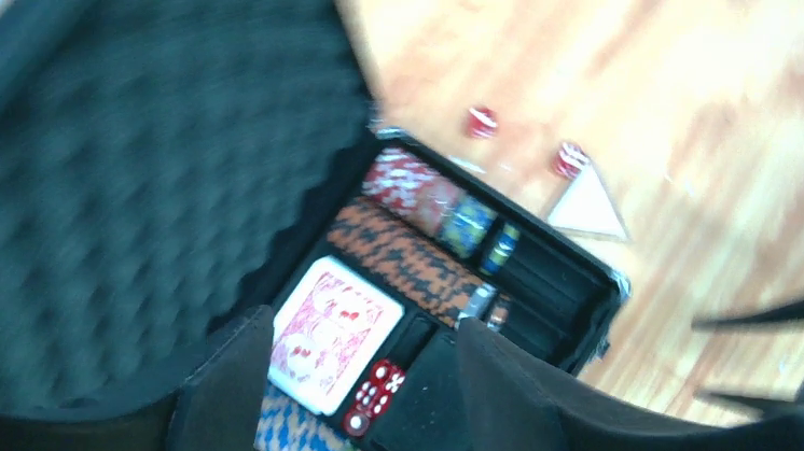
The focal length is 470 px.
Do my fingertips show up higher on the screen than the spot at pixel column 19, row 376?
yes
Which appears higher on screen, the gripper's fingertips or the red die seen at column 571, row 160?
the red die seen at column 571, row 160
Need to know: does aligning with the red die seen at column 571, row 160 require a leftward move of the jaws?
no
